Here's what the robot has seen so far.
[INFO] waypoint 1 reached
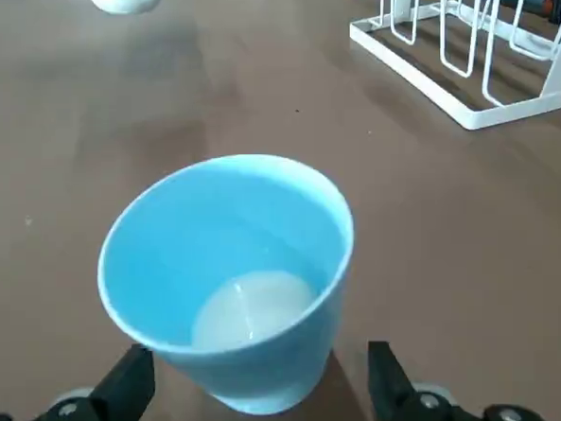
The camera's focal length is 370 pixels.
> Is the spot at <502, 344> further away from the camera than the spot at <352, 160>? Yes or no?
No.
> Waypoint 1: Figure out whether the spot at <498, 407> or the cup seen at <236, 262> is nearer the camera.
The spot at <498, 407>.
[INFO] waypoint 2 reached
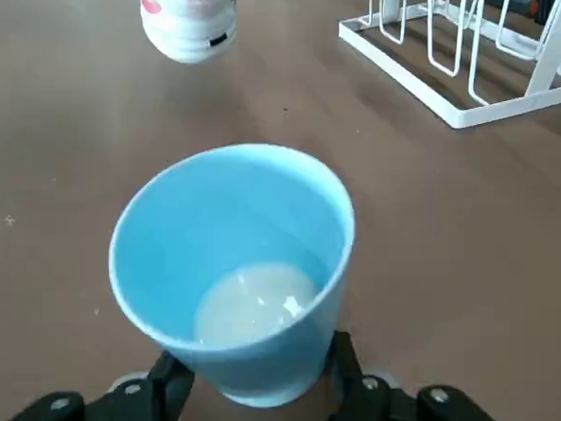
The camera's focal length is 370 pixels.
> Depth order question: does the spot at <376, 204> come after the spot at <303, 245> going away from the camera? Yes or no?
Yes.
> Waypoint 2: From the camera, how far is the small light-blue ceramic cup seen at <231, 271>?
16.6 centimetres.
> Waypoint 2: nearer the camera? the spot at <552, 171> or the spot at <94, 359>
The spot at <94, 359>.
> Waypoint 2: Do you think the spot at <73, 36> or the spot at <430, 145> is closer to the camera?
The spot at <430, 145>.
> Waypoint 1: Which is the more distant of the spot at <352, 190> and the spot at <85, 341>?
The spot at <352, 190>.
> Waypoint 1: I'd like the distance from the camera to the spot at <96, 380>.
16.8 centimetres.
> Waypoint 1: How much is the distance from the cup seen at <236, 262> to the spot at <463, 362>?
10.7 centimetres.
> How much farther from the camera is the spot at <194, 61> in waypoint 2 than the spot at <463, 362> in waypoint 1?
8.9 centimetres.
